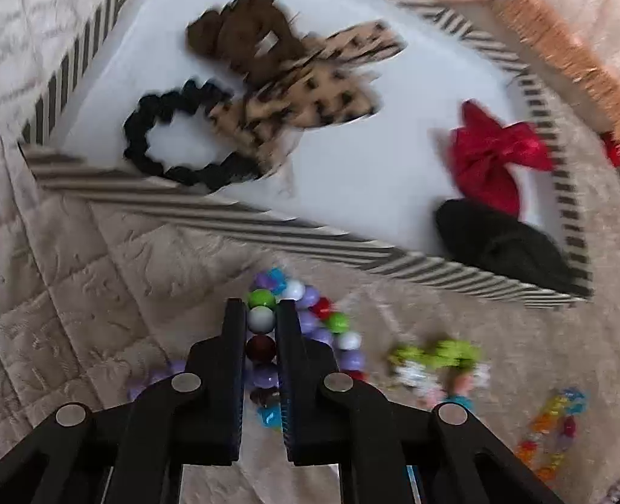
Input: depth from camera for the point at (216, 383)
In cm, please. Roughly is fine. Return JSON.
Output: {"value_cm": 8}
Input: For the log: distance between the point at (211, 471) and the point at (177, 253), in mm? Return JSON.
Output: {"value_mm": 88}
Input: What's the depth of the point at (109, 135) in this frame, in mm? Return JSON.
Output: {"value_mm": 146}
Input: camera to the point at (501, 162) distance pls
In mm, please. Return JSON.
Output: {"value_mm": 226}
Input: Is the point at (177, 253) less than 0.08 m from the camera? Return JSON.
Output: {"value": false}
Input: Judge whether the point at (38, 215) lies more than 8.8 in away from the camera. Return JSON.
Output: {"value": false}
